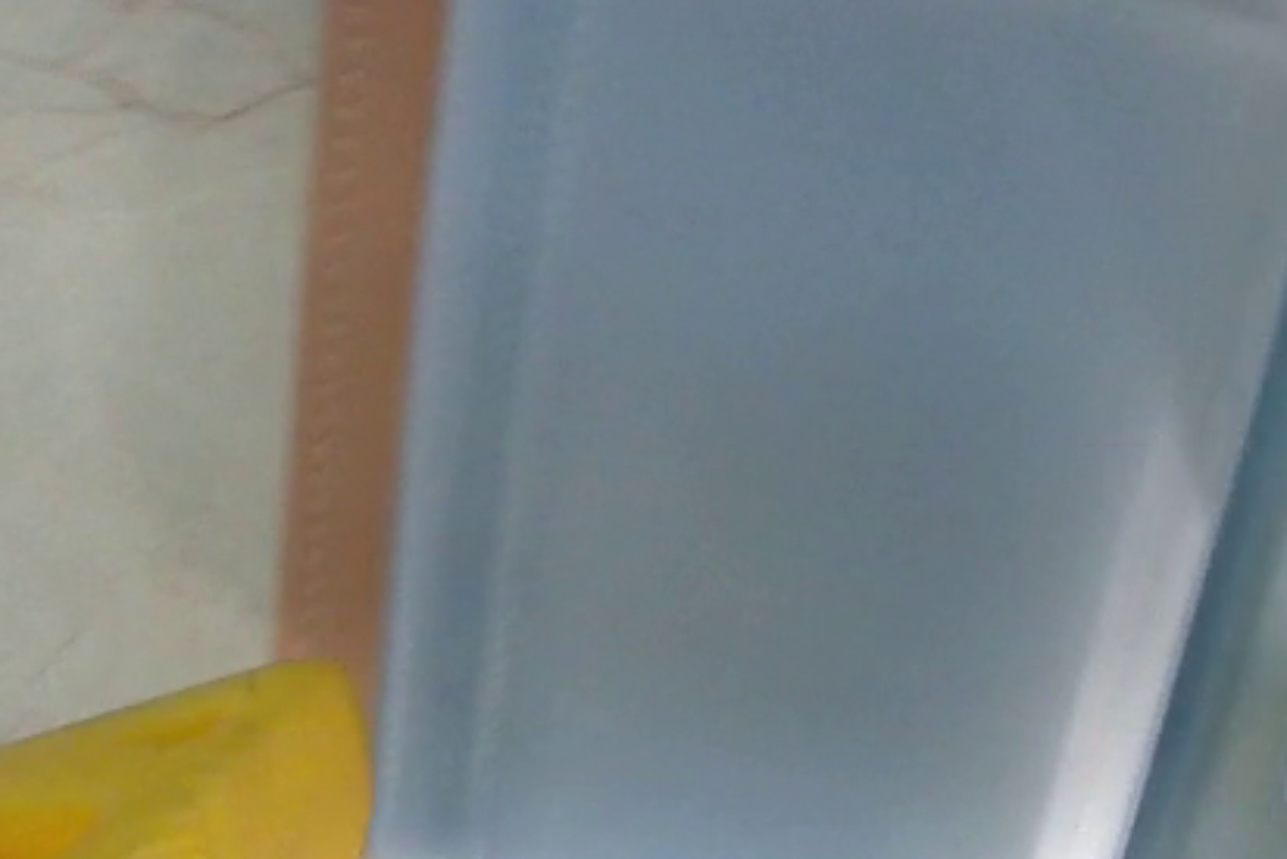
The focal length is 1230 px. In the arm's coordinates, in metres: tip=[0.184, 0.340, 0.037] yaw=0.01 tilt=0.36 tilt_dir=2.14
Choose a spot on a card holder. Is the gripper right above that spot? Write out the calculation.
Card holder: pixel (342, 288)
Where the gripper would land: (848, 673)
Gap right in the image ~ -0.051 m
Gap up in the image ~ 0.029 m
Image right, in the arm's axes = (cos(yaw), sin(yaw)) = (cos(0.01), sin(0.01)) = (1.000, 0.010)
Image up, in the arm's axes = (-sin(yaw), cos(yaw)) = (-0.010, 1.000)
Move = gap right * image right + gap up * image up = -0.051 * (1.000, 0.010) + 0.029 * (-0.010, 1.000) = (-0.051, 0.028) m
New position = tip + move = (0.184, 0.340) + (-0.051, 0.028) = (0.133, 0.368) m
Distance to move = sqrt((-0.051)**2 + 0.028**2) = 0.058 m
Lined up (within 0.02 m)? 0.058 >= 0.02, so no
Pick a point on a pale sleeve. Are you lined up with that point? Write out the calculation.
Pale sleeve: pixel (826, 445)
Where the gripper would land: (848, 673)
Gap right in the image ~ -0.001 m
Gap up in the image ~ 0.020 m
Image right, in the arm's axes = (cos(yaw), sin(yaw)) = (cos(0.01), sin(0.01)) = (1.000, 0.010)
Image up, in the arm's axes = (-sin(yaw), cos(yaw)) = (-0.010, 1.000)
Move = gap right * image right + gap up * image up = -0.001 * (1.000, 0.010) + 0.020 * (-0.010, 1.000) = (-0.001, 0.020) m
New position = tip + move = (0.184, 0.340) + (-0.001, 0.020) = (0.183, 0.360) m
Distance to move = sqrt((-0.001)**2 + 0.020**2) = 0.02002 m
Lined up (within 0.02 m)? 0.02002 >= 0.02, so no
